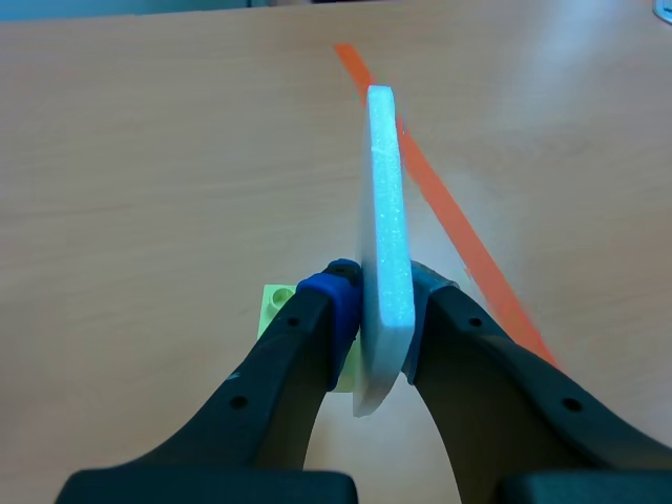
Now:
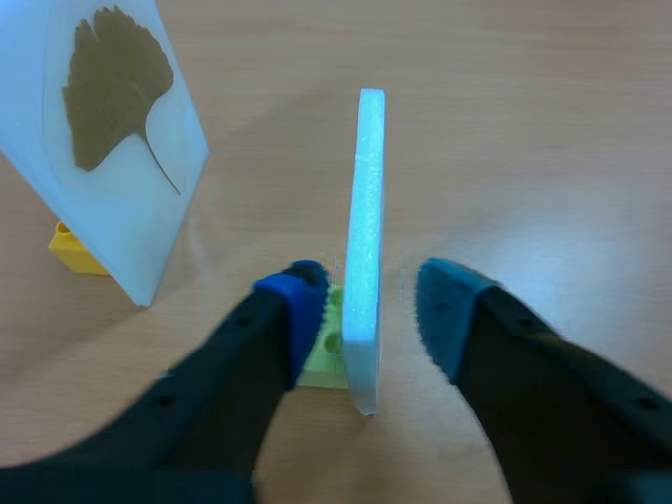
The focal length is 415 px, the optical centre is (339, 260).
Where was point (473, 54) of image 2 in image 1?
[183, 212]
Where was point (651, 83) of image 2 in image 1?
[334, 215]
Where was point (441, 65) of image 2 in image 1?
[152, 232]
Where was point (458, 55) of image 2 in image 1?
[169, 216]
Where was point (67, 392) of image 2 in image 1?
out of view
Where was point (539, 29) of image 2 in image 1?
[245, 173]
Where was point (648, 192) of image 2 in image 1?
hidden
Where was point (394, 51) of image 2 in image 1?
[106, 224]
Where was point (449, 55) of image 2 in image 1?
[161, 217]
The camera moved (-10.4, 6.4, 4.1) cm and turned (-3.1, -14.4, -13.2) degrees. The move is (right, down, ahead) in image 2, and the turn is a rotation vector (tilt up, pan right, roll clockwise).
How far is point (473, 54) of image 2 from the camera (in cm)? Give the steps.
Match in image 1: (183, 212)
Lens distortion: small
Without the rotation = (183, 212) rotated by (3.1, 14.4, 13.2) degrees = (309, 171)
Parallax in x = 309 - 473 = -164 px
Pixels from centre = 309 - 339 = -30 px
Depth = (focal length * move right - pixels from centre * move ahead) / parallax = (415 * (-10.4) - (-30) * 4.1) / (-164) = (-4316 - (-123)) / (-164) = -4193 / (-164) = 25.6 cm
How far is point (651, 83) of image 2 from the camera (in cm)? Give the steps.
Match in image 1: (334, 215)
Lens distortion: small
Without the rotation = (334, 215) rotated by (3.1, 14.4, 13.2) degrees = (453, 203)
Parallax in x = 453 - 651 = -198 px
Pixels from centre = 453 - 339 = 114 px
Depth = (focal length * move right - pixels from centre * move ahead) / parallax = (415 * (-10.4) - 114 * 4.1) / (-198) = (-4316 - 467.4) / (-198) = -4783.4 / (-198) = 24.2 cm
